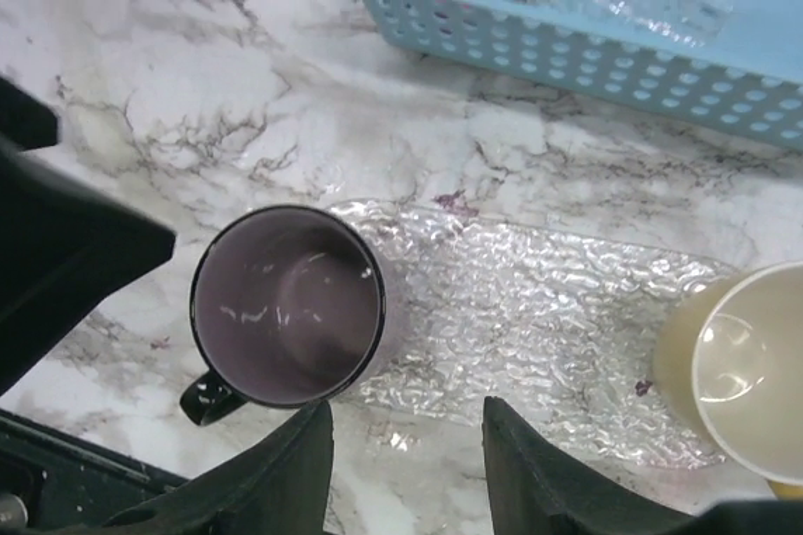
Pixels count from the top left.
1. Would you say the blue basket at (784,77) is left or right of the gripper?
right
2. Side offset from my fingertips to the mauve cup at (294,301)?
71 mm to the left
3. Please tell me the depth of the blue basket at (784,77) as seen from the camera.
219 mm
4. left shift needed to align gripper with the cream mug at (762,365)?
nope
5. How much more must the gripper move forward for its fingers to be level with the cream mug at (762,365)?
97 mm
